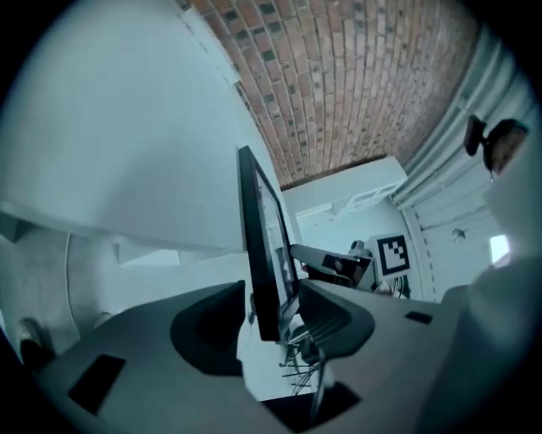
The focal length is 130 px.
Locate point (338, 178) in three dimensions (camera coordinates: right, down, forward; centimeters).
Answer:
(61.0, -36.3, 105.5)

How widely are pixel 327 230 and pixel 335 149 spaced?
59.41 inches

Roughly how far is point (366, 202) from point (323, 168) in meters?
0.812

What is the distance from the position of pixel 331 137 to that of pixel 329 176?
39.8 cm

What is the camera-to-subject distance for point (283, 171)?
3.319 ft

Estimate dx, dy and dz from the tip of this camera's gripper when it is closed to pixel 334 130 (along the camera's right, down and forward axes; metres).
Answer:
(0.401, -0.629, 0.574)

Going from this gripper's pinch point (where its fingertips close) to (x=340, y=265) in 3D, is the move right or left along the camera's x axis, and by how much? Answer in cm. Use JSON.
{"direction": "right", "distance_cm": 9.3}

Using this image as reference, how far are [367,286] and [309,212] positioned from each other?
101.0 centimetres

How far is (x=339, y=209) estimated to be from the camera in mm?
1448

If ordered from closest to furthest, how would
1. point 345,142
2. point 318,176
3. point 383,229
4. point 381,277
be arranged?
1. point 381,277
2. point 345,142
3. point 318,176
4. point 383,229

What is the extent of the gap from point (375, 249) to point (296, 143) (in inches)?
32.03

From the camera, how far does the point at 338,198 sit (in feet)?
3.343

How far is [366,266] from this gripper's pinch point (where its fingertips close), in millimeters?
126

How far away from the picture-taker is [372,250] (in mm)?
149

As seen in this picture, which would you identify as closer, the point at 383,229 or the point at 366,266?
the point at 366,266

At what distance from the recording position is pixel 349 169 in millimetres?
1041

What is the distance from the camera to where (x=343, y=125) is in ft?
2.122

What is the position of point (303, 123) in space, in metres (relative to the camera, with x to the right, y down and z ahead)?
(0.183, -0.541, 0.615)

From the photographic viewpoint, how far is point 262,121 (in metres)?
0.565

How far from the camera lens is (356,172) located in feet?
3.331

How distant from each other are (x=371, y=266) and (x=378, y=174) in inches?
50.26

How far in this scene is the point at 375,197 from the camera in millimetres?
1143

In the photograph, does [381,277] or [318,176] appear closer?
[381,277]

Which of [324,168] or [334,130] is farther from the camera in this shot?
[324,168]

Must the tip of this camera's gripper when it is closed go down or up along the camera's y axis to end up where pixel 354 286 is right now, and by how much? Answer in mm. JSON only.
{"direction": "down", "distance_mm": 40}

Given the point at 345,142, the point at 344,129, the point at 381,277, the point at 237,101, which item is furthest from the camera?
the point at 345,142

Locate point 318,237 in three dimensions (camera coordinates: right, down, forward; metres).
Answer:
(0.816, 0.339, 2.098)
